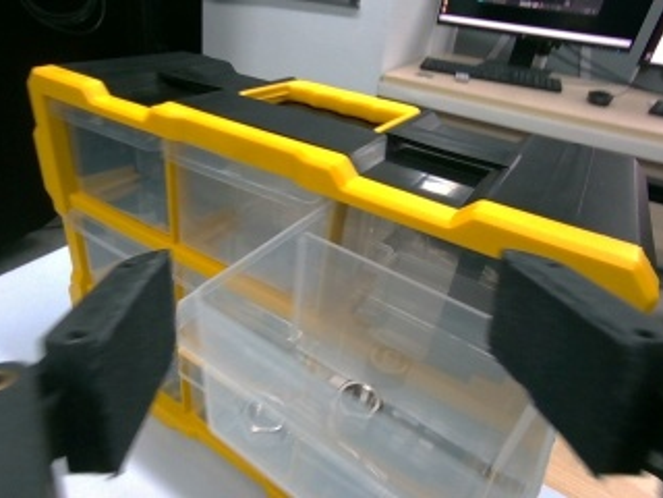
Q: Pick the farther one: the open drawer at x=353, y=312 or pixel x=102, y=21.
A) pixel x=102, y=21
B) the open drawer at x=353, y=312
A: A)
Q: Pick the farther one: pixel x=15, y=46 or pixel x=63, y=162.
A) pixel x=15, y=46
B) pixel x=63, y=162
A: A)
Q: Pick the farther one: pixel x=626, y=447 or pixel x=11, y=208.
A) pixel x=626, y=447
B) pixel x=11, y=208
A: B)
Q: Pick the farther one: pixel x=141, y=218 or pixel x=465, y=169.
A) pixel x=465, y=169
B) pixel x=141, y=218
A: B)
